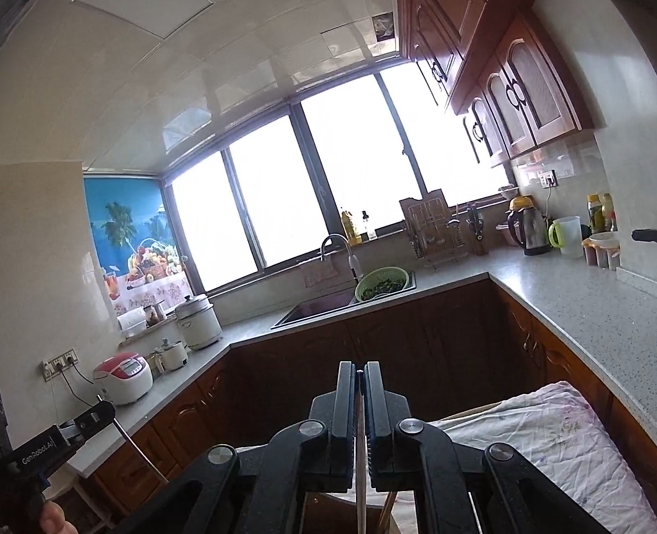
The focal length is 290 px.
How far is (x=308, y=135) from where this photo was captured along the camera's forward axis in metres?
1.989

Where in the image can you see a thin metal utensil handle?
(360,491)

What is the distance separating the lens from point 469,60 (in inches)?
33.12

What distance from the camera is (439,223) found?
1534 mm

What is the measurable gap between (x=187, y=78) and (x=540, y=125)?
1.646m

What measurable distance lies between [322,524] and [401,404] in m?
0.268

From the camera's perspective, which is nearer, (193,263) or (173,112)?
(173,112)

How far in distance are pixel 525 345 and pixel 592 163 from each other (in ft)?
2.594

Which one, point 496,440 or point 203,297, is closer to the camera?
point 496,440

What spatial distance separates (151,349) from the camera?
1572 mm

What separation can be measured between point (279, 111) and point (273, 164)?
42.1cm

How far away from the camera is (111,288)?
1.542 metres

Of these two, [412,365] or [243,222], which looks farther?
[243,222]

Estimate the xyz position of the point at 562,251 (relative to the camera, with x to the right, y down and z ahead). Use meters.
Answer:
(0.927, -0.086, 0.901)

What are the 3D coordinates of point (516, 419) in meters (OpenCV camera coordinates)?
(0.326, 0.263, 0.385)

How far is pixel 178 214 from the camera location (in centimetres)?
234.7

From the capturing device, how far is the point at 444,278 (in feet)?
4.233

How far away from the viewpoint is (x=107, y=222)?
1.622m
